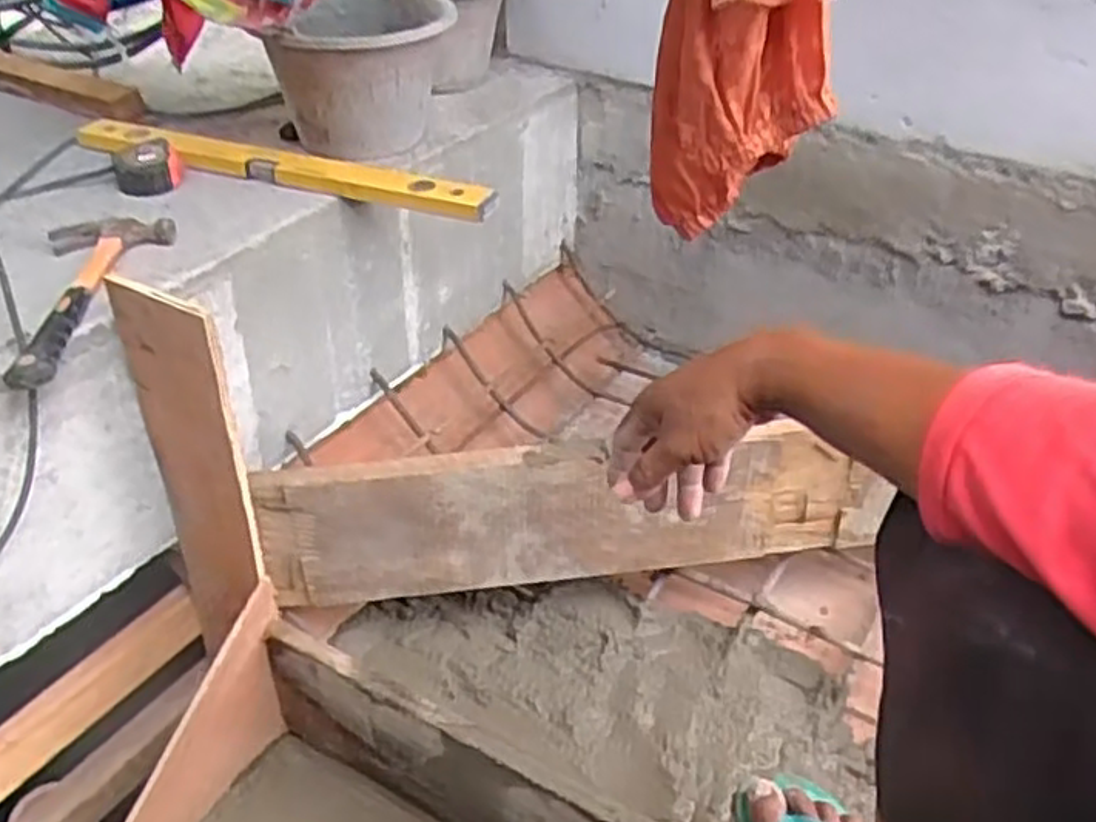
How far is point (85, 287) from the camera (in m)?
0.943
